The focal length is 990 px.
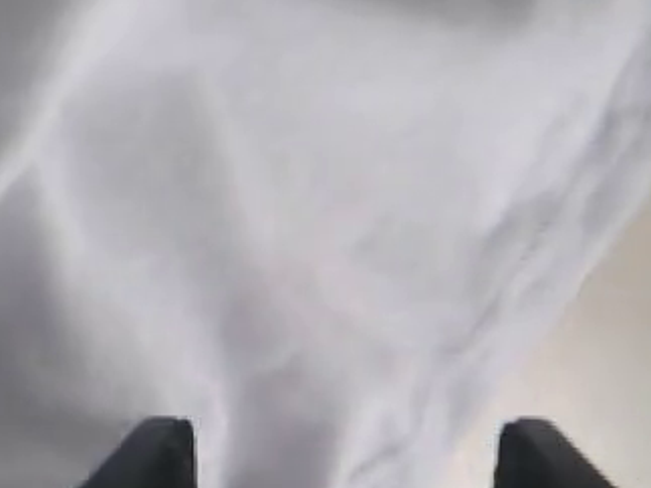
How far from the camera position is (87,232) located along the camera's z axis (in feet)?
0.559

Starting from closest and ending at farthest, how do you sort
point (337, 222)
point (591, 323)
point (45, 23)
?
point (45, 23) < point (337, 222) < point (591, 323)

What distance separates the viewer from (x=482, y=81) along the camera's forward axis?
8.03 inches

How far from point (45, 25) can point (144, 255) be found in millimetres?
43

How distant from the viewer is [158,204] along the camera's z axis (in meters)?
0.175

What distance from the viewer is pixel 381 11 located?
0.612 feet

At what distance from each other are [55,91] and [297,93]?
4.5cm

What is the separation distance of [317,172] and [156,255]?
1.38 inches

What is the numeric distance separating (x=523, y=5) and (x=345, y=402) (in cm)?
9.1

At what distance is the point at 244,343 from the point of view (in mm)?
194

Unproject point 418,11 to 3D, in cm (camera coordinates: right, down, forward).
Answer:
(1.8, -4.5, 19.1)

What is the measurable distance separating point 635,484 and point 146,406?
0.497 feet

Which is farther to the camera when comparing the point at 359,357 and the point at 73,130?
the point at 359,357

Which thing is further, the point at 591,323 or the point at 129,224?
the point at 591,323

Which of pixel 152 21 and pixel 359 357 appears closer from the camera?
pixel 152 21

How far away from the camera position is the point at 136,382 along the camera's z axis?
0.603ft

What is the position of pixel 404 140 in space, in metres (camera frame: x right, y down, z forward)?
(0.016, -0.021, 0.199)

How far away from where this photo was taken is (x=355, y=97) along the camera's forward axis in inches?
7.47

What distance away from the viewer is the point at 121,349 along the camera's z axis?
0.592ft

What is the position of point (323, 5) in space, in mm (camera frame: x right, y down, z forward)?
(0, -44, 180)

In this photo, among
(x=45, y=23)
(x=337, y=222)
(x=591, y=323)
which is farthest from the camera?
(x=591, y=323)

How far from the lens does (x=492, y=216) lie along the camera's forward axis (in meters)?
0.217
